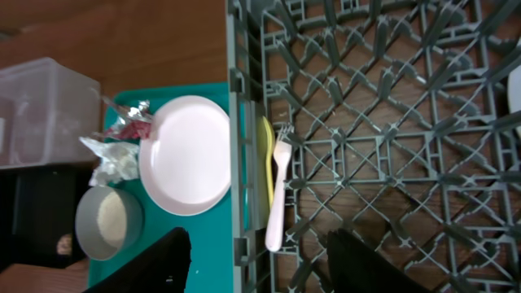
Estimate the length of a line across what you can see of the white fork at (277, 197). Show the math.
True size ≈ 13.5 cm
Edges: (272, 252), (283, 141)
Size in the image = sqrt((283 - 272)^2 + (252 - 141)^2) = 112 px
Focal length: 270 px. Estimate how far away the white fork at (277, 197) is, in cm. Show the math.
Depth = focal length * true size / size in the image = 270 * 13.5 / 112 = 32.5 cm
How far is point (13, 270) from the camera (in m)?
0.58
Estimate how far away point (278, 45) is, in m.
0.33
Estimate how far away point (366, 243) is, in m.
0.32
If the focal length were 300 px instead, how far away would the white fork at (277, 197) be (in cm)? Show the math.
Depth = focal length * true size / size in the image = 300 * 13.5 / 112 = 36.2 cm
